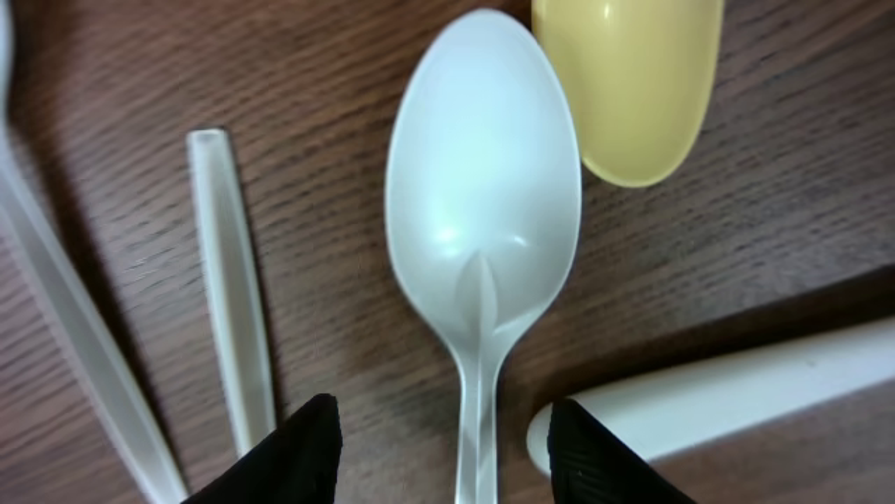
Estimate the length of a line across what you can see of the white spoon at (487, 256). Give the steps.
Real size ≈ 3.7 cm
Opposite edges: (389, 256), (574, 256)
Size in the image = 574 − 389 = 185 px
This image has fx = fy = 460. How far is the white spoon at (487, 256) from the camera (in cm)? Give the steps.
Depth = focal length × real size ÷ size in the image = 460 × 3.7 ÷ 185 = 9.2 cm
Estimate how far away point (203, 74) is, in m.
0.092
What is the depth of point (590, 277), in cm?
10.1
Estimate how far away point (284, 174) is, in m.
0.097
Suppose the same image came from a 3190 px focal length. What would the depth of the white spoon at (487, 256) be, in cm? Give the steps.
Depth = focal length × real size ÷ size in the image = 3190 × 3.7 ÷ 185 = 63.8 cm
